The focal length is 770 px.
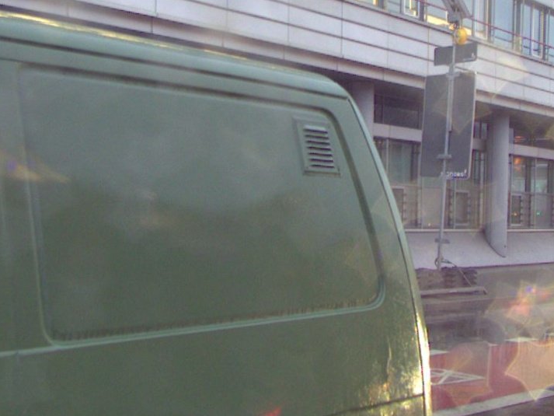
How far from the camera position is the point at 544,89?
21.7 metres

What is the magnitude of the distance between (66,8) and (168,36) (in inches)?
13.1

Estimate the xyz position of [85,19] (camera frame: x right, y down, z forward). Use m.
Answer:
(-0.41, -0.39, 1.67)

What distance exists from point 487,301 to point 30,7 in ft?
47.0

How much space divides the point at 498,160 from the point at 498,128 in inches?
33.6

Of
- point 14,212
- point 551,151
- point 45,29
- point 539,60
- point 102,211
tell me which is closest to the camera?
point 14,212

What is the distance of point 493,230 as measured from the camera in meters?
21.4

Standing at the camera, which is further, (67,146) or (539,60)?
(539,60)

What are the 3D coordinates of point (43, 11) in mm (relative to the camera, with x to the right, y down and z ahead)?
(-487, -394, 1608)

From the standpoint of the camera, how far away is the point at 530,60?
69.2ft

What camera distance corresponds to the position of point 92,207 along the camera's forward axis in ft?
4.61

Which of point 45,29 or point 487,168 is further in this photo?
point 487,168

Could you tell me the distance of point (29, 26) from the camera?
154 centimetres

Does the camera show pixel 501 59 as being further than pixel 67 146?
Yes

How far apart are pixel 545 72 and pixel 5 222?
2229 centimetres

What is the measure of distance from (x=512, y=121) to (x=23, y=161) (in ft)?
76.0

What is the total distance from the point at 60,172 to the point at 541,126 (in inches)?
971

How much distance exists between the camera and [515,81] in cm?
2058

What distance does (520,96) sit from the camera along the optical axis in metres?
20.8

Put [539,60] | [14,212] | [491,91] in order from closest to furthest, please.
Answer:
[14,212] → [491,91] → [539,60]

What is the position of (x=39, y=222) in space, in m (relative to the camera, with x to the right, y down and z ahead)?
(-0.39, 0.02, 1.28)

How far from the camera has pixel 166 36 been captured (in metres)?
1.82

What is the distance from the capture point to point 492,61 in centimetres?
1966
